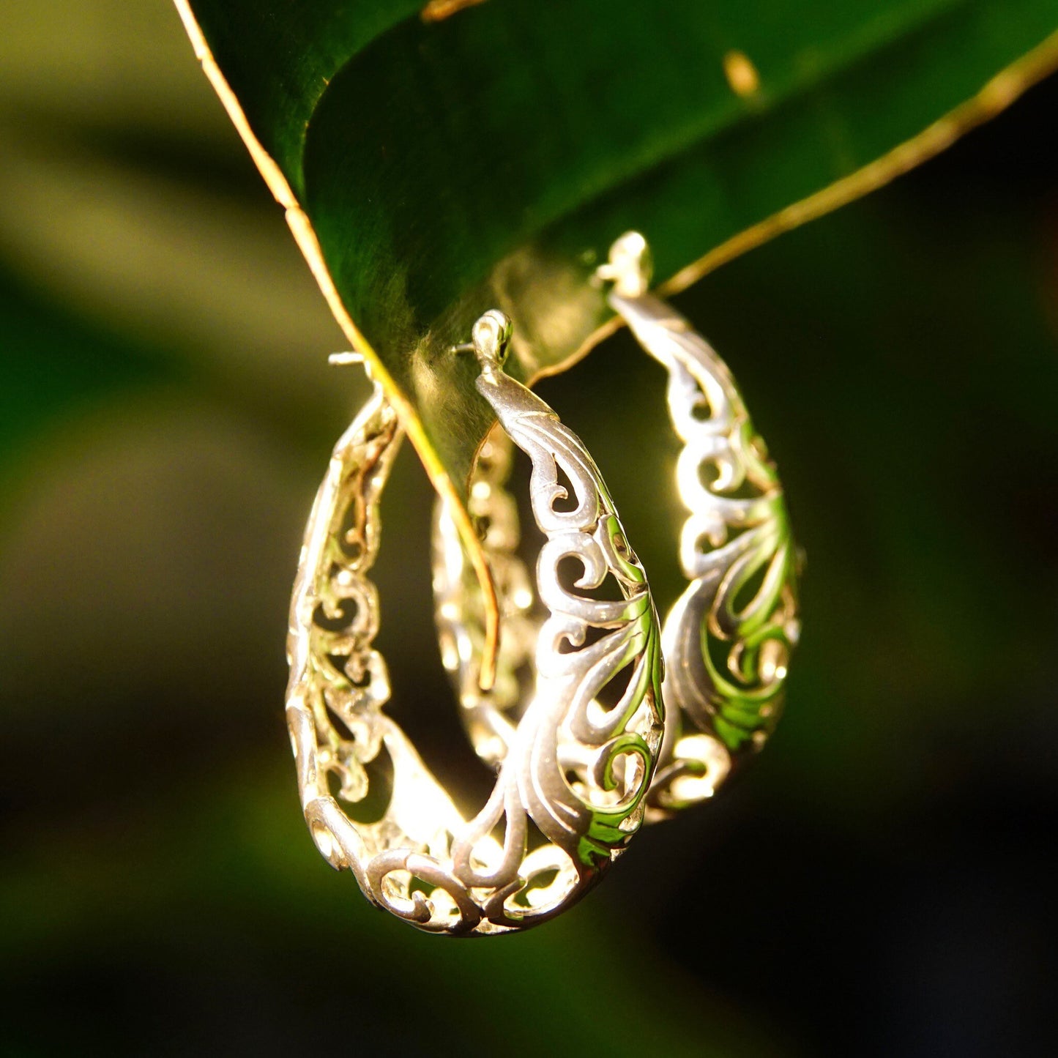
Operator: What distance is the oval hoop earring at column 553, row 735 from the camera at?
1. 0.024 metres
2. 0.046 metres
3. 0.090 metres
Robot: 3. 0.090 metres
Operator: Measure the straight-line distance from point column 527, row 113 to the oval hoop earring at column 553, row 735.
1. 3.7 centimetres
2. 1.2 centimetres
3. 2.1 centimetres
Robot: 1. 3.7 centimetres
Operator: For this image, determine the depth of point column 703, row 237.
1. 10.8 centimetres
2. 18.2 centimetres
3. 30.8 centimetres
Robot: 1. 10.8 centimetres
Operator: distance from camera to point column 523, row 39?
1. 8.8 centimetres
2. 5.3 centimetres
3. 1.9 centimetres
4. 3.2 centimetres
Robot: 1. 8.8 centimetres
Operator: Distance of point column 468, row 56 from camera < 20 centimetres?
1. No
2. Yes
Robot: 2. Yes
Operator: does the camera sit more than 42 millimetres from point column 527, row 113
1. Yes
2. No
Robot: 1. Yes
